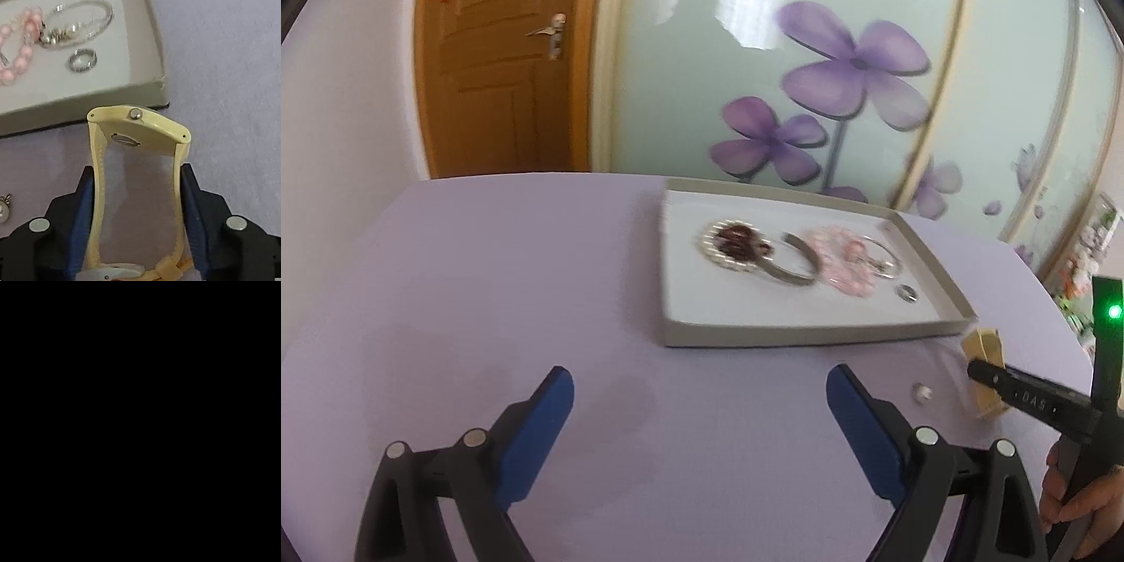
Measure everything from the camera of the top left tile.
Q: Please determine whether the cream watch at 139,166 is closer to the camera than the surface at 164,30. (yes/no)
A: yes
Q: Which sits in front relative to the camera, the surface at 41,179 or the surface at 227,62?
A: The surface at 41,179 is closer.
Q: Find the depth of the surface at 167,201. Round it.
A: Roughly 14 centimeters.
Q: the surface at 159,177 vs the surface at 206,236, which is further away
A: The surface at 159,177 lies farther out.
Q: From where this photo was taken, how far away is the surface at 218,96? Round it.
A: Roughly 16 centimeters.
